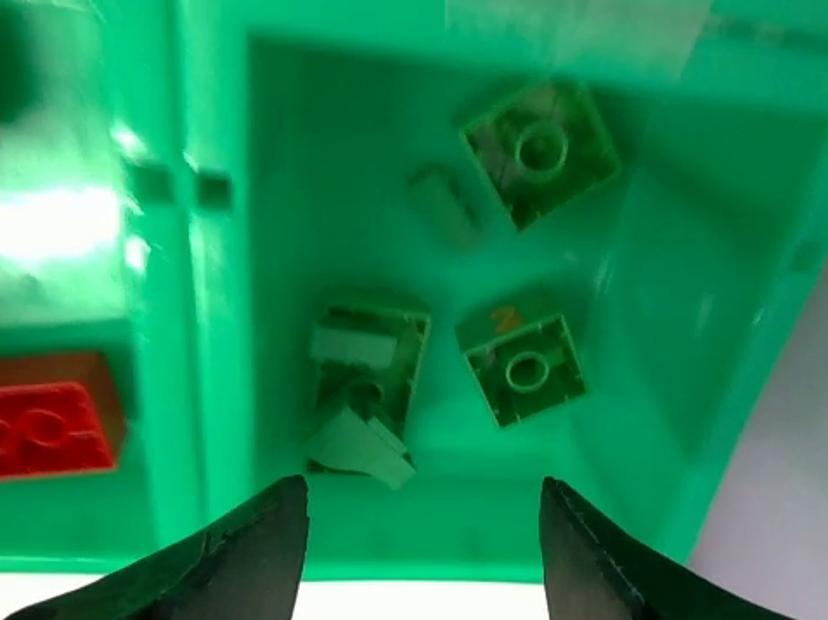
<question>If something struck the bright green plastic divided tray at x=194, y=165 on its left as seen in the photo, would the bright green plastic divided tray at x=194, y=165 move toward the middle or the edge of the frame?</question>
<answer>the middle</answer>
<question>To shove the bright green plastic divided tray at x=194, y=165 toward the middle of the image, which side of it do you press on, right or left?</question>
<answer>left</answer>
